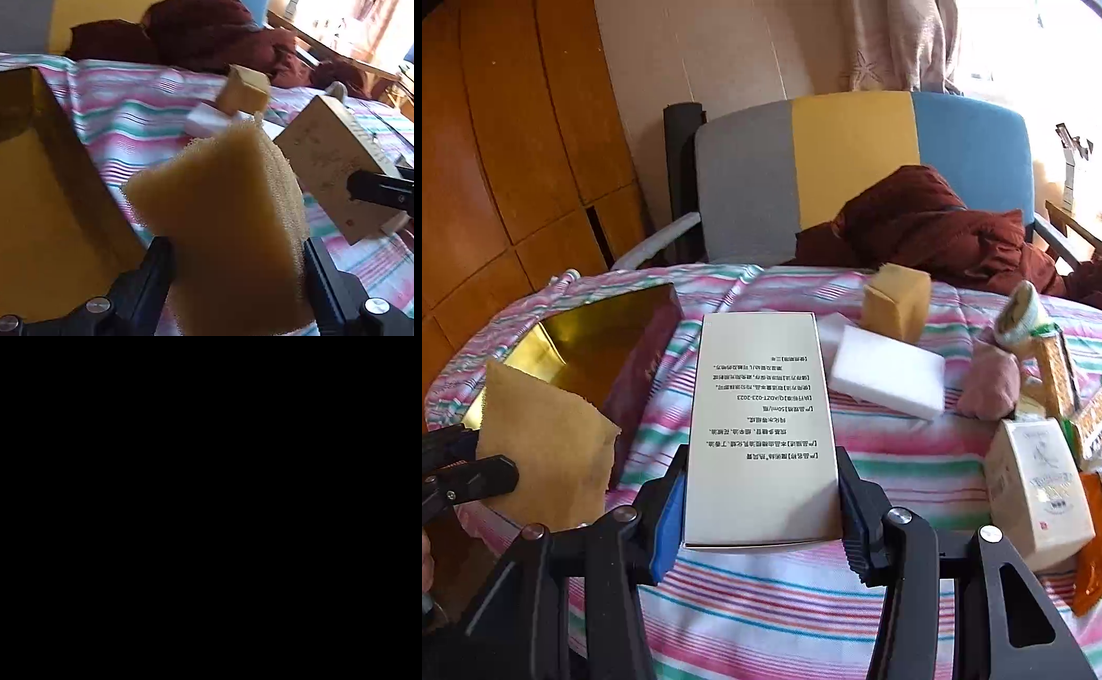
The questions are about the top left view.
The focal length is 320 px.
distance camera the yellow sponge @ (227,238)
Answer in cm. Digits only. 10.7
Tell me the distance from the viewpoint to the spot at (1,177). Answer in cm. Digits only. 24.7
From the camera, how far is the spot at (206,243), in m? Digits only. 0.109
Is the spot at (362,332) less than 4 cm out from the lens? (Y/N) N
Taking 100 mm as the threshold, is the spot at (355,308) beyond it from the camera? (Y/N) N
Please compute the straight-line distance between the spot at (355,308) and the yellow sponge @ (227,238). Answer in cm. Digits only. 4.9
